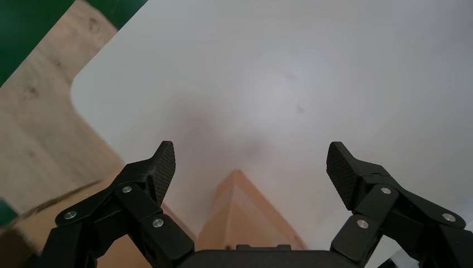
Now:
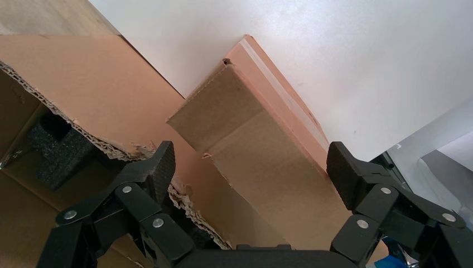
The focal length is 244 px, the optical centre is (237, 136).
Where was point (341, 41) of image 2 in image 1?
[308, 178]
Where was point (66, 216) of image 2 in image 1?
on the gripper
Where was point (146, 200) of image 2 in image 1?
on the gripper
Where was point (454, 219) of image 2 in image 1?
on the gripper
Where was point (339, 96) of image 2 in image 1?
[312, 223]
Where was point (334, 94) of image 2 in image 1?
[307, 221]
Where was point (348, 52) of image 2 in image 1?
[315, 186]
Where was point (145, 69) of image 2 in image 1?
hidden
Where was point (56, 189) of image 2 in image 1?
out of view
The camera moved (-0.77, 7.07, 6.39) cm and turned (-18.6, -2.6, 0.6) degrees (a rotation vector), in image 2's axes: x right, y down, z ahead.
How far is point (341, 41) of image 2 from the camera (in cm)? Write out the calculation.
Match in image 1: (308, 178)
Lens distortion: small
With the camera's turn undone = (308, 178) rotated by (18.6, 2.6, -0.6) degrees = (320, 97)
Shift in y = 97 - 41 = 56 px
Pixels from centre = 97 - 136 = -39 px
Depth = (focal length * move down - pixels from centre * move ahead) / shift = (244 * 7.07 - (-39) * 6.39) / 56 = (1725.08 - (-249.21)) / 56 = 1974.29 / 56 = 35.3 cm
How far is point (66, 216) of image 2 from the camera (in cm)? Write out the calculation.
Match in image 1: it moves with the camera, so can't triangulate
Depth by eye: about 9.1 cm
